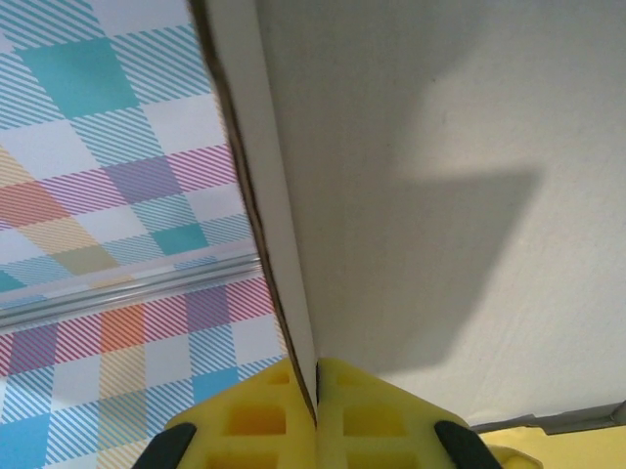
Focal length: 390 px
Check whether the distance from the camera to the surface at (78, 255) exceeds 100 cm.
nope

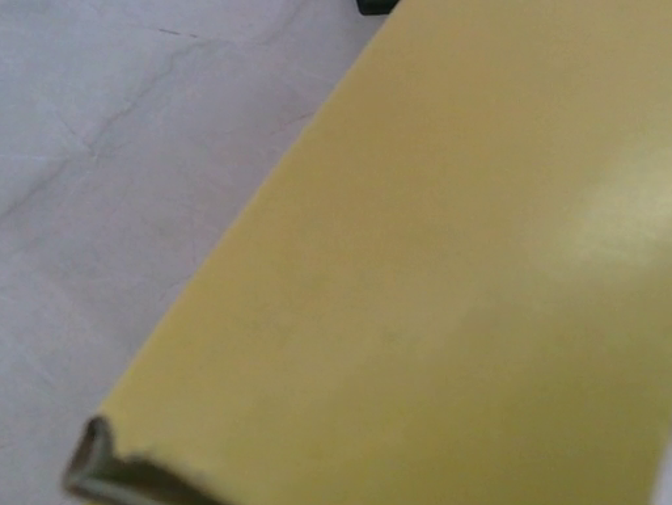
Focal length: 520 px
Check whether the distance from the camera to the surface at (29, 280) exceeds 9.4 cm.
yep

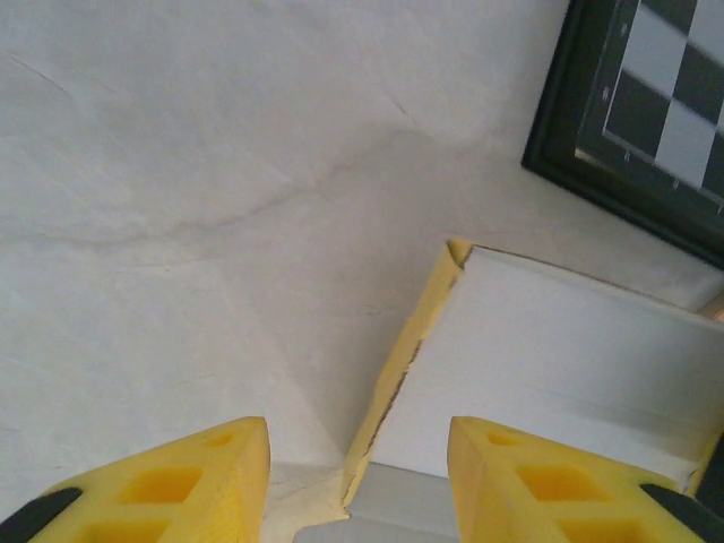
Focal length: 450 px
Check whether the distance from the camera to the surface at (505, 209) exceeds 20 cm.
yep

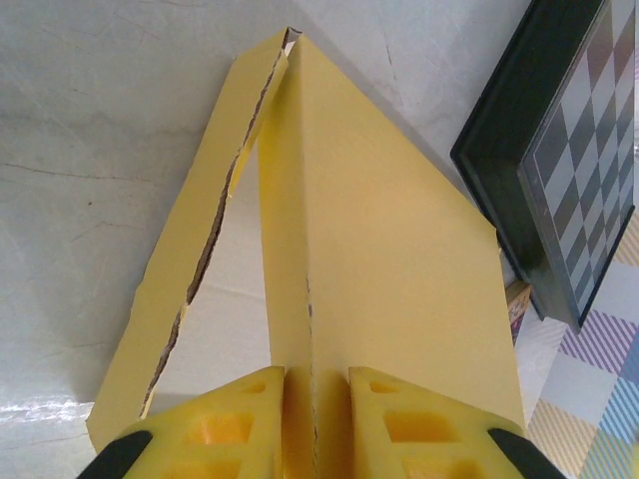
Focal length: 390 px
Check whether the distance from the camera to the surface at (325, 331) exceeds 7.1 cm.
yep

